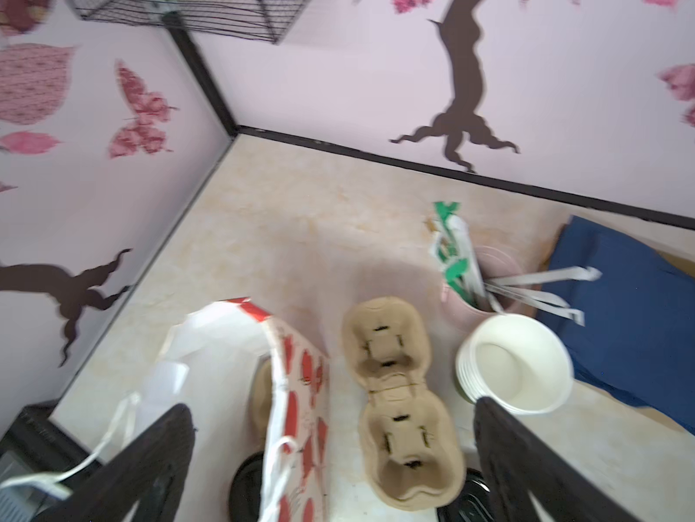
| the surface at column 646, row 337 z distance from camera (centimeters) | 41 |
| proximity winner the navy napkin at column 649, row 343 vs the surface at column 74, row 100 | navy napkin at column 649, row 343 |
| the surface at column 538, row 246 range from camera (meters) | 0.55 |
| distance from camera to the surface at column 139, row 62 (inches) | 22 |
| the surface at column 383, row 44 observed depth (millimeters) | 502 |
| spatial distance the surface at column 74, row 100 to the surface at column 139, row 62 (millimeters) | 145 |
